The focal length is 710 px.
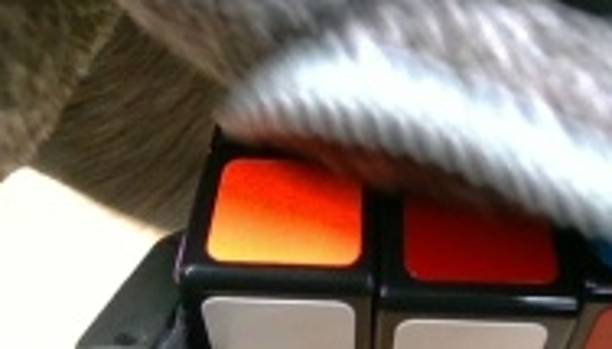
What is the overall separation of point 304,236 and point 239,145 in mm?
18

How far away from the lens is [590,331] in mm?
71

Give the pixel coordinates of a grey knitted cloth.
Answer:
(4,17)

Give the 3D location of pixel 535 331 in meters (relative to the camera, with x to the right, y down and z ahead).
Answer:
(0.024, 0.016, 0.071)

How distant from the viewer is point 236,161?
0.085 metres

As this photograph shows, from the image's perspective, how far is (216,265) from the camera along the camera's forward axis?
7.2cm

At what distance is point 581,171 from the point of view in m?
0.061

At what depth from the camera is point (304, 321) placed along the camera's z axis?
74 millimetres

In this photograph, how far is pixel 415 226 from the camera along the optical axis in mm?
75

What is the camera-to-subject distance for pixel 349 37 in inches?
2.76

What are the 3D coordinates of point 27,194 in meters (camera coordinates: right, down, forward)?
(-0.086, 0.007, 0.230)

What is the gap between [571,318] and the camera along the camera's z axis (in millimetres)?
70
